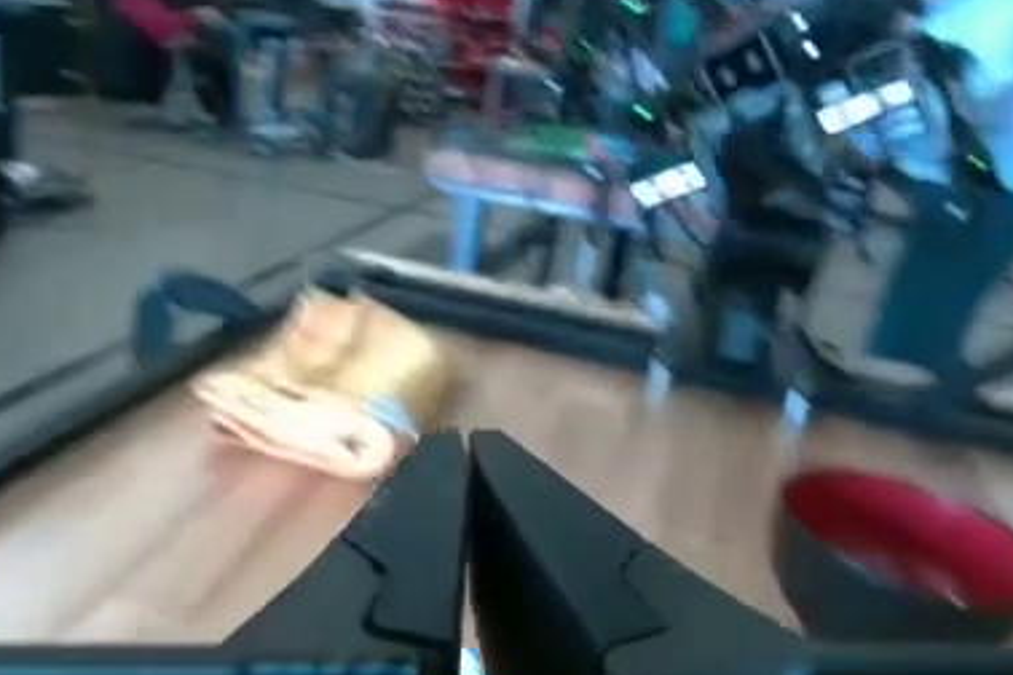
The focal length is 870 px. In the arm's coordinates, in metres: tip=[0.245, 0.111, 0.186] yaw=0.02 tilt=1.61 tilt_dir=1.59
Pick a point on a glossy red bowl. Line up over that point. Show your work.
Glossy red bowl: pixel (939, 547)
Where the gripper would land: below the image
Gap right in the image ≈ 0.274 m
Gap up in the image ≈ 0.272 m
Image right, in the arm's axes = (cos(yaw), sin(yaw)) = (cos(0.02), sin(0.02)) = (1.000, 0.020)
Image up, in the arm's axes = (-sin(yaw), cos(yaw)) = (-0.020, 1.000)
Move = gap right × image right + gap up × image up = 0.274 × (1.000, 0.020) + 0.272 × (-0.020, 1.000) = (0.269, 0.277) m
Goal = tip + move = (0.245, 0.111) + (0.269, 0.277) = (0.514, 0.388) m
Distance to move = √(0.269² + 0.277²) = 0.386 m
Lined up to begin with (within 0.02 m)? 0.386 ≥ 0.02, so no
